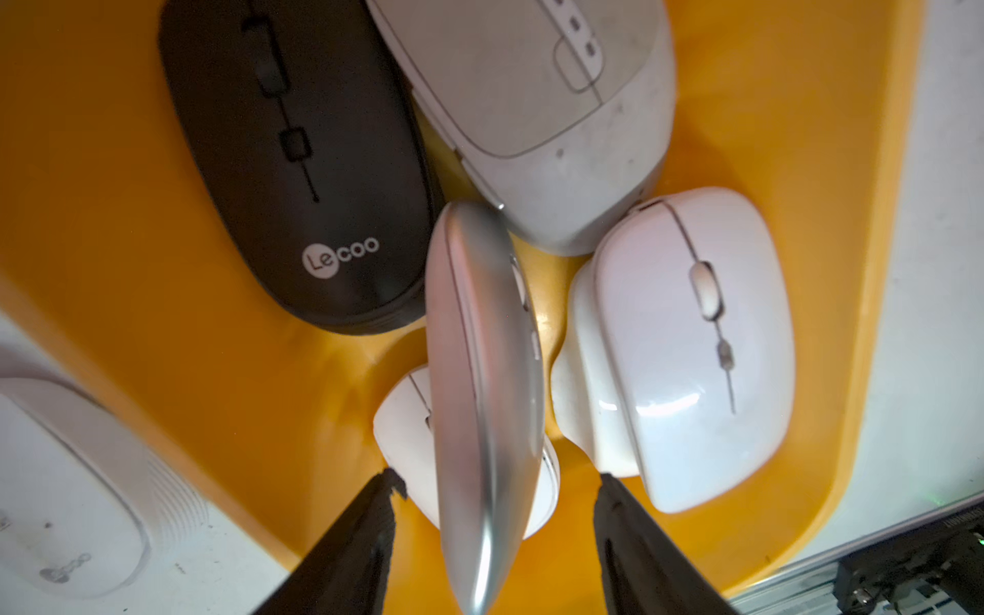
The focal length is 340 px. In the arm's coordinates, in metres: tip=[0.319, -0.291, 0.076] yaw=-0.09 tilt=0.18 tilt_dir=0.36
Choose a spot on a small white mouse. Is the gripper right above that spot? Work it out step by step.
Small white mouse: at (403, 425)
Going straight down, the gripper lands at: (493, 496)
Gap right in the image ≈ -0.028 m
Gap up in the image ≈ -0.008 m (as if seen from straight overhead; perspective puts the point's pixel above the landing spot)
Image right, in the arm's axes = (cos(yaw), sin(yaw)) = (cos(-0.09), sin(-0.09)) = (0.996, -0.090)
Image up, in the arm's axes = (-sin(yaw), cos(yaw)) = (0.090, 0.996)
Move = gap right * image right + gap up * image up = -0.028 * (0.996, -0.090) + (-0.008) * (0.090, 0.996) = (-0.029, -0.005) m
Goal = tip + move = (0.319, -0.291) + (-0.029, -0.005) = (0.290, -0.296) m
Length of the move = sqrt((-0.029)^2 + (-0.005)^2) = 0.029 m
Lined up (within 0.02 m)? 0.029 >= 0.02, so no
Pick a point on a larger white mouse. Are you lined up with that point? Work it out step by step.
Larger white mouse: at (687, 347)
Going straight down, the gripper lands at: (493, 496)
Gap right in the image ≈ 0.058 m
Gap up in the image ≈ 0.033 m
Image right, in the arm's axes = (cos(yaw), sin(yaw)) = (cos(-0.09), sin(-0.09)) = (0.996, -0.090)
Image up, in the arm's axes = (-sin(yaw), cos(yaw)) = (0.090, 0.996)
Move = gap right * image right + gap up * image up = 0.058 * (0.996, -0.090) + 0.033 * (0.090, 0.996) = (0.061, 0.028) m
Goal = tip + move = (0.319, -0.291) + (0.061, 0.028) = (0.380, -0.263) m
Length of the move = sqrt(0.061^2 + 0.028^2) = 0.067 m
Lined up (within 0.02 m)? 0.067 >= 0.02, so no
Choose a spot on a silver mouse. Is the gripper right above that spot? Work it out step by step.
Silver mouse: at (478, 371)
Going straight down, the gripper lands at: (493, 496)
Gap right in the image ≈ -0.003 m
Gap up in the image ≈ 0.038 m
Image right, in the arm's axes = (cos(yaw), sin(yaw)) = (cos(-0.09), sin(-0.09)) = (0.996, -0.090)
Image up, in the arm's axes = (-sin(yaw), cos(yaw)) = (0.090, 0.996)
Move = gap right * image right + gap up * image up = -0.003 * (0.996, -0.090) + 0.038 * (0.090, 0.996) = (0.000, 0.038) m
Goal = tip + move = (0.319, -0.291) + (0.000, 0.038) = (0.319, -0.253) m
Length of the move = sqrt(0.000^2 + 0.038^2) = 0.038 m
Lined up (within 0.02 m)? 0.038 >= 0.02, so no
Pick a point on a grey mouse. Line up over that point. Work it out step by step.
Grey mouse: at (532, 81)
Going straight down, the gripper lands at: (493, 496)
Gap right in the image ≈ 0.012 m
Gap up in the image ≈ 0.097 m
Image right, in the arm's axes = (cos(yaw), sin(yaw)) = (cos(-0.09), sin(-0.09)) = (0.996, -0.090)
Image up, in the arm's axes = (-sin(yaw), cos(yaw)) = (0.090, 0.996)
Move = gap right * image right + gap up * image up = 0.012 * (0.996, -0.090) + 0.097 * (0.090, 0.996) = (0.021, 0.096) m
Goal = tip + move = (0.319, -0.291) + (0.021, 0.096) = (0.340, -0.195) m
Length of the move = sqrt(0.021^2 + 0.096^2) = 0.098 m
Lined up to begin with (within 0.02 m)? 0.098 >= 0.02, so no
